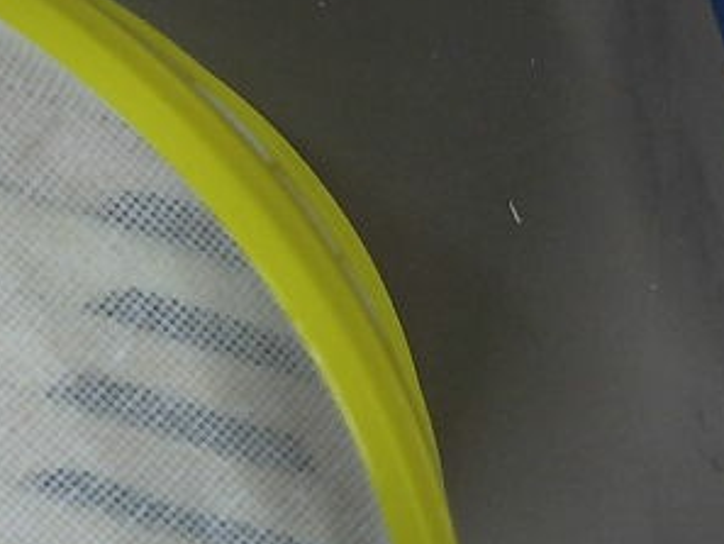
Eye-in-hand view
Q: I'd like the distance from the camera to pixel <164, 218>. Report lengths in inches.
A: Approximately 6.4 inches
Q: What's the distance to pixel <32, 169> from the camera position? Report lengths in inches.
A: Approximately 6.5 inches
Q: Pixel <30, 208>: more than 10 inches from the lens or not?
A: No
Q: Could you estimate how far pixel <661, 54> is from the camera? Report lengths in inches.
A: Approximately 9.8 inches
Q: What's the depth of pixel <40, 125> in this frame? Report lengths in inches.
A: Approximately 6.4 inches
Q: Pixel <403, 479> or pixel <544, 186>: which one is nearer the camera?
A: Pixel <403, 479>
